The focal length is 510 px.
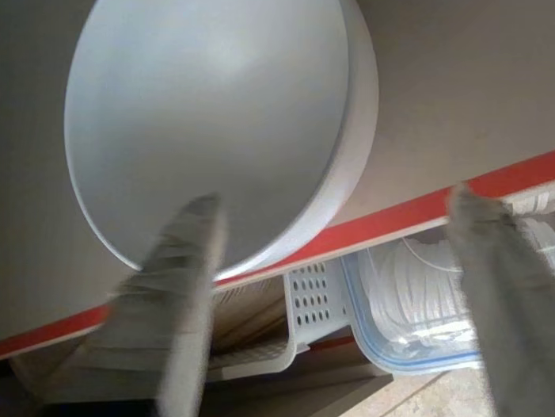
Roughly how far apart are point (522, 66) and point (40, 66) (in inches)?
10.38

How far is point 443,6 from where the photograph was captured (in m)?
0.193

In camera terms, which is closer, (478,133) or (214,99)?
(478,133)

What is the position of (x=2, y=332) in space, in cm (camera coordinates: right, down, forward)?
(-16.7, 7.6, 31.2)

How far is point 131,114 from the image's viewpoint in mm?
206

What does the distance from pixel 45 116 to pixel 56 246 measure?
3.00 inches

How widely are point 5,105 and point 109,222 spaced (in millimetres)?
193

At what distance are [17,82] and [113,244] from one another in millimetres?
199

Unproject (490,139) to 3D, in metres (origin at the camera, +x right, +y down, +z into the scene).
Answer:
(0.075, -0.024, 0.179)

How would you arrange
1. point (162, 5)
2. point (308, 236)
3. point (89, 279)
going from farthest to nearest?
point (89, 279)
point (162, 5)
point (308, 236)

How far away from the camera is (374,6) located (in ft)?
0.688

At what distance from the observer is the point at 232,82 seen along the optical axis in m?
0.213

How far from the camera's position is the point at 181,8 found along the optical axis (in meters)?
0.198

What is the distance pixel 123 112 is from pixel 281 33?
68 millimetres

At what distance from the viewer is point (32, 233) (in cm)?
30.1

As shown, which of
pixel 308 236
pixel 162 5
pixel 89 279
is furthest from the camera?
pixel 89 279

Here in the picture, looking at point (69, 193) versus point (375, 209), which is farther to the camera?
point (69, 193)

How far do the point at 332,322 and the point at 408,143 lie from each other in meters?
0.377

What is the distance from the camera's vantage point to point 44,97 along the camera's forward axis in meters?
0.306

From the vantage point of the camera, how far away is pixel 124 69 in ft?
0.668

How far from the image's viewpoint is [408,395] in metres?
0.672

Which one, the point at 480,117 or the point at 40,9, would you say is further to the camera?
the point at 40,9

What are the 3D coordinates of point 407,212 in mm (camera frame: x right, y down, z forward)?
(49, 2, 190)
